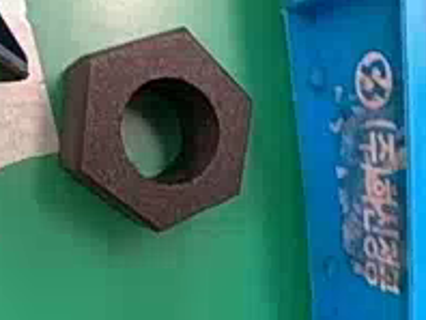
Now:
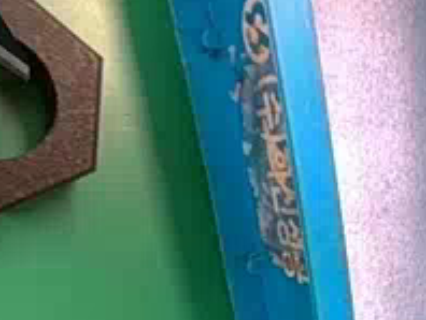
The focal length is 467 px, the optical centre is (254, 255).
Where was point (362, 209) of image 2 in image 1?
hidden
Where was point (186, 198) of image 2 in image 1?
[279, 210]
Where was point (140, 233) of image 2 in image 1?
[242, 239]
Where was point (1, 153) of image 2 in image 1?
[143, 169]
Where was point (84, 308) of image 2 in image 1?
[194, 302]
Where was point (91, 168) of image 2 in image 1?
[237, 191]
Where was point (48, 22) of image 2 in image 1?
[219, 71]
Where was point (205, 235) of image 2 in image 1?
[291, 241]
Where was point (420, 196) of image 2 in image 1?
out of view
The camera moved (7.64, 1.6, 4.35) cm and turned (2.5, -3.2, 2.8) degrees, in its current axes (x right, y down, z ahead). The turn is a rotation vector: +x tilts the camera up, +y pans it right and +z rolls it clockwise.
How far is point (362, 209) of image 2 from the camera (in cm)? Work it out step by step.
Same point in image 1: hidden, so can't triangulate
Depth by eye ≈ 33.1 cm
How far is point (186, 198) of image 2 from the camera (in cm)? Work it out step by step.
Same point in image 1: (279, 210)
Lens distortion: small
With the camera's turn undone = (279, 210) rotated by (-2.5, 3.2, -2.8) degrees = (303, 229)
Shift in x = 303 − 186 = 117 px
Pixels from centre = 303 − 254 = 49 px
Depth = (focal length × move right − pixels from centre × move ahead) / shift = (467 × 7.64 − 49 × 4.35) / 117 = (3567.88 − 213.15) / 117 = 3354.73 / 117 = 28.7 cm
